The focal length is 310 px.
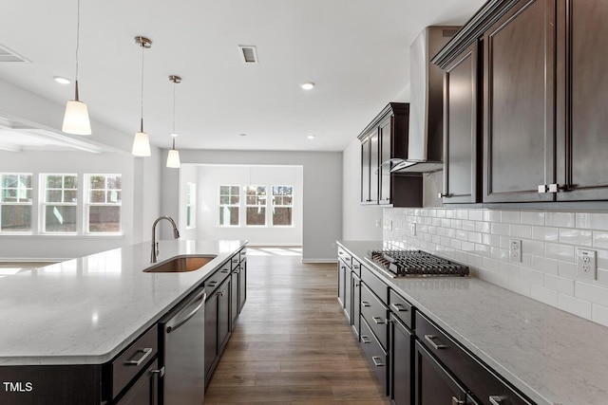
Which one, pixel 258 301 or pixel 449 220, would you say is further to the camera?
pixel 258 301

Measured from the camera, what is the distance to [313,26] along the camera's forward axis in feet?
7.70

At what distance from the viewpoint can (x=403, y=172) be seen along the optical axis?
2.99 metres

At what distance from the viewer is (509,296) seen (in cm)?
166

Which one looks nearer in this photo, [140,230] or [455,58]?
[455,58]

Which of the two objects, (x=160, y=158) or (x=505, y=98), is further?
(x=160, y=158)

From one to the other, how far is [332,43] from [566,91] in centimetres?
191

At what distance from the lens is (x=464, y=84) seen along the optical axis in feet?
5.70

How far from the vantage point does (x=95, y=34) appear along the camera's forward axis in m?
2.47

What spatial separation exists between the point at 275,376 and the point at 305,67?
2.80 meters

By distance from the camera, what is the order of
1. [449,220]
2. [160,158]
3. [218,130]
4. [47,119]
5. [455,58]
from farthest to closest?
[160,158] > [218,130] > [47,119] > [449,220] > [455,58]

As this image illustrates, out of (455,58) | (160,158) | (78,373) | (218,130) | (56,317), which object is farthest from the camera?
(160,158)

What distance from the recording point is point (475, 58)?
5.31 feet

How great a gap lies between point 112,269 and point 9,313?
2.86 feet

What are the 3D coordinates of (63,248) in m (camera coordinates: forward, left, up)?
(7.51, 5.79, -1.10)

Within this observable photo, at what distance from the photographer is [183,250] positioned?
3.12 metres

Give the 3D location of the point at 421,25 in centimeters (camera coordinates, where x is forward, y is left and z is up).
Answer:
(231, -87, 131)

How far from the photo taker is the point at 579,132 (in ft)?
3.32

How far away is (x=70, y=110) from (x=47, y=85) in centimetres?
230

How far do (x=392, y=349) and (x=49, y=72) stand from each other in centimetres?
415

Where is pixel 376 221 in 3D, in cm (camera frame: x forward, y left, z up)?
(513, -120, -31)

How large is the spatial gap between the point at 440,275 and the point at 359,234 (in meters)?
3.94

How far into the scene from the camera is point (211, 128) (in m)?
5.52
